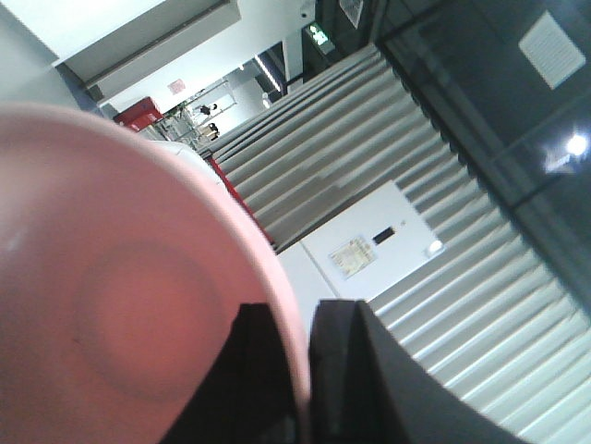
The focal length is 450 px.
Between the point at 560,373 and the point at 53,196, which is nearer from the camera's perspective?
the point at 53,196

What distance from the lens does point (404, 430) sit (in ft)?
0.216

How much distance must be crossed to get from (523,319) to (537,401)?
512 mm

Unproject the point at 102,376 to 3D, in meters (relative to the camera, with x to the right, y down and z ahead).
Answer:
(-0.066, 0.057, 0.160)

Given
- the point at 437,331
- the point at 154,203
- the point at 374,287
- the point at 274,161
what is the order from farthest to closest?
the point at 274,161
the point at 437,331
the point at 374,287
the point at 154,203

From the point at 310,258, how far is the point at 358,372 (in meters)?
2.825

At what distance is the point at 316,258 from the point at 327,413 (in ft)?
9.250

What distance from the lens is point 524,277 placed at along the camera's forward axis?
313.6 cm

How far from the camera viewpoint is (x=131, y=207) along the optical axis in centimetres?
14.3

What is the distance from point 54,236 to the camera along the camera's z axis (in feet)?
0.492

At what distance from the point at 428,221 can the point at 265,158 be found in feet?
4.588

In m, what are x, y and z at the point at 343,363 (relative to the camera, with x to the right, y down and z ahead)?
(0.010, 0.030, 0.091)

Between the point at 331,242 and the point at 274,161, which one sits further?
the point at 274,161

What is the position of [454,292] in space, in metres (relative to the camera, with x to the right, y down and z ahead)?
(1.112, 0.558, 3.138)

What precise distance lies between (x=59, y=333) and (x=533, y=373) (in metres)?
3.397

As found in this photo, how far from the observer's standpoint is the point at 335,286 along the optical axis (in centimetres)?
283.6

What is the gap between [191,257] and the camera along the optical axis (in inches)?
5.95

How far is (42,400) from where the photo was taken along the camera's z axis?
0.494 ft

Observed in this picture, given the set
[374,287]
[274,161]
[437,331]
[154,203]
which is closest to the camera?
[154,203]

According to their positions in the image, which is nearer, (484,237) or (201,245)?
(201,245)

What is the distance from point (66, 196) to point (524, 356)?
3401 mm

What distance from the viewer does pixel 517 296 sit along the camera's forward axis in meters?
3.109

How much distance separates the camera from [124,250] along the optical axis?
0.507 ft
